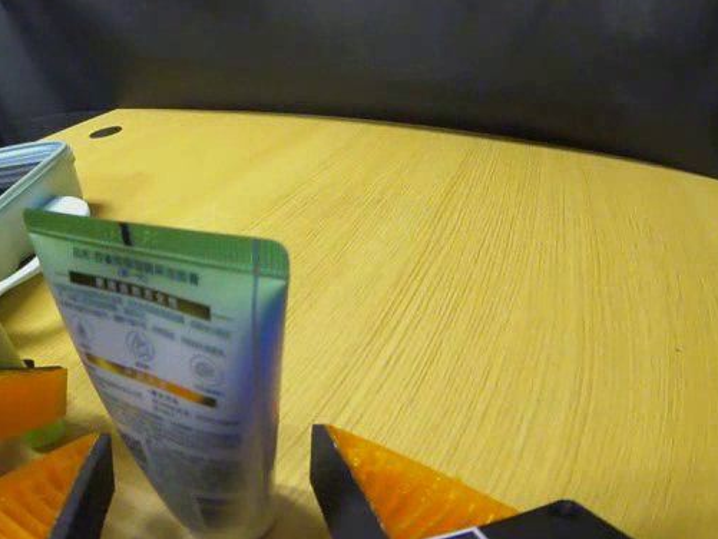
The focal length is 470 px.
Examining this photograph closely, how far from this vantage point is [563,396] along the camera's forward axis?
9.05 inches

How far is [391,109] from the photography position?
57.5cm

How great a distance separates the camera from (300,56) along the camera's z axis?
0.557m

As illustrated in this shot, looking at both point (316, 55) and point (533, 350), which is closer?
point (533, 350)

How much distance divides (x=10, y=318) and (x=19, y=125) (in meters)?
0.803

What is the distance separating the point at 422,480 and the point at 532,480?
0.361 ft

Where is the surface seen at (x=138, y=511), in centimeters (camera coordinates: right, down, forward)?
(-8.8, 12.8, 16.5)

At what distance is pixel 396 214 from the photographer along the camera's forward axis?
0.391 m

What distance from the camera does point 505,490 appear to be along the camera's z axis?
0.185m

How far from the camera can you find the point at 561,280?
314 mm

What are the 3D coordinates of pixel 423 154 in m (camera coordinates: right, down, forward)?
(0.077, -0.141, 0.497)

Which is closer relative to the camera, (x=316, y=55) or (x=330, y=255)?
(x=330, y=255)

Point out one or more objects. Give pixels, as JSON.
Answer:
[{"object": "larger green-topped tube", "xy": [168, 367]}]

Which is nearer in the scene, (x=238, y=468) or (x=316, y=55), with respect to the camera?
(x=238, y=468)

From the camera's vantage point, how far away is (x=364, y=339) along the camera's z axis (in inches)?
10.66

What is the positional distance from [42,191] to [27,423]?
25.7 cm

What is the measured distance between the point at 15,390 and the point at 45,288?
18.4 cm

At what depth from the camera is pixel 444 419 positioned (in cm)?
22.2
